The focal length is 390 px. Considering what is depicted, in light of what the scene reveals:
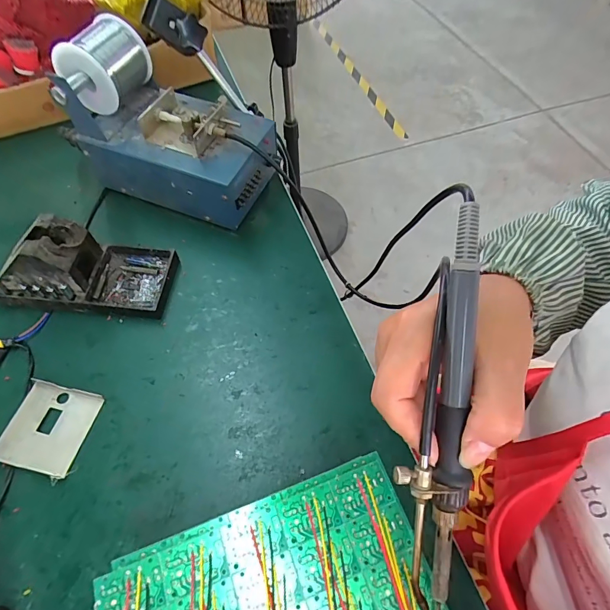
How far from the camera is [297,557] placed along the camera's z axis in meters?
0.222

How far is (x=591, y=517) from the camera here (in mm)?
201

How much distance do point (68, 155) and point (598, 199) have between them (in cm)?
58.3

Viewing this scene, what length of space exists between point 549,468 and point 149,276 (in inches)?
14.67

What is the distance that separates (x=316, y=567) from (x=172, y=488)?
14.0cm

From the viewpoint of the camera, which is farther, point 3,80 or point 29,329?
point 3,80

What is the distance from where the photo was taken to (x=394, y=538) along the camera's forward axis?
0.745ft

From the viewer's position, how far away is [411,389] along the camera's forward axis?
0.185 metres

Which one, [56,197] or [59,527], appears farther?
[56,197]

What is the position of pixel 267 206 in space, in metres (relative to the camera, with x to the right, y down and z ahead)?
(-0.045, -0.119, 0.474)

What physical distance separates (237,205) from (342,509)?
0.314 metres

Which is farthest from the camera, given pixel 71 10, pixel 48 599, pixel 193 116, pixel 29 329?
pixel 71 10

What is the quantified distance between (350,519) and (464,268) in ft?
0.535

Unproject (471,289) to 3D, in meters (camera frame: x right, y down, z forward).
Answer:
(0.078, -0.007, 0.181)

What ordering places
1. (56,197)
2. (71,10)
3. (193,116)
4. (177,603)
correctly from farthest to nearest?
(71,10) → (56,197) → (193,116) → (177,603)

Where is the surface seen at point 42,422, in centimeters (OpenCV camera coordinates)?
(-22.2, 10.0, 32.8)

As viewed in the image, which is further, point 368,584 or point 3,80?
point 3,80

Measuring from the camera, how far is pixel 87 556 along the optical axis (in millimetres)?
279

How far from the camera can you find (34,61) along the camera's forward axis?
530 millimetres

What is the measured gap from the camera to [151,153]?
415 mm

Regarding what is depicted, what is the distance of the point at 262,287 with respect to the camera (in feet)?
1.347

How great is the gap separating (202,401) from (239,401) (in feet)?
0.109

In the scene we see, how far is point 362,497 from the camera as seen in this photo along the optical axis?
0.238m
